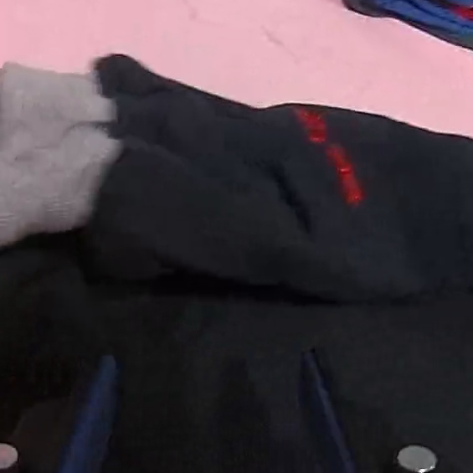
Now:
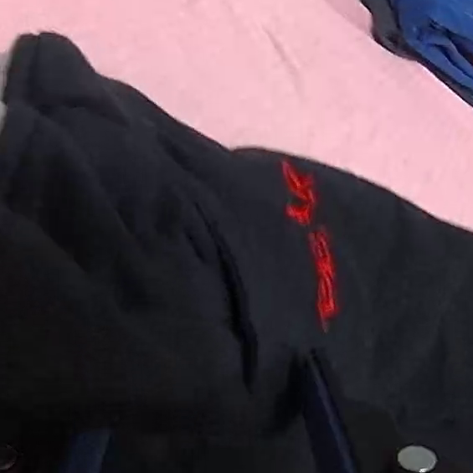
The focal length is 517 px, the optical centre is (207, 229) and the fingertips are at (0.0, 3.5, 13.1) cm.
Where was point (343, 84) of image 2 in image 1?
[333, 48]
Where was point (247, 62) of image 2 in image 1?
[252, 47]
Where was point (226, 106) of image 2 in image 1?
[246, 84]
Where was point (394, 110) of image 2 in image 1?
[381, 59]
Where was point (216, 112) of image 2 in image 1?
[240, 90]
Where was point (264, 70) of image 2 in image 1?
[268, 51]
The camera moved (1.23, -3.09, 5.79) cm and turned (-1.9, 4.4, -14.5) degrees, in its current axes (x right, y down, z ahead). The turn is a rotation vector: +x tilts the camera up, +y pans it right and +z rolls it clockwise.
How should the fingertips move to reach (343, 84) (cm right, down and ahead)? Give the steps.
Same point in image 1: (333, 48)
Lens distortion: too large to triangulate
Estimated depth ≈ 30.5 cm
Right of the camera ≈ 8.5 cm
Down from the camera ≈ -9.1 cm
Offset = (right, down, depth) - fingertips = (8.5, -9.1, 30.5) - (0.0, 3.5, 13.1) = (8.5, -12.6, 17.4) cm
Between the fingers? no
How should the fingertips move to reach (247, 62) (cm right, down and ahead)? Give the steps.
Same point in image 1: (252, 47)
Lens distortion: too large to triangulate
Estimated depth ≈ 26.0 cm
Right of the camera ≈ 2.1 cm
Down from the camera ≈ -8.8 cm
Offset = (right, down, depth) - fingertips = (2.1, -8.8, 26.0) - (0.0, 3.5, 13.1) = (2.1, -12.3, 12.9) cm
Between the fingers? no
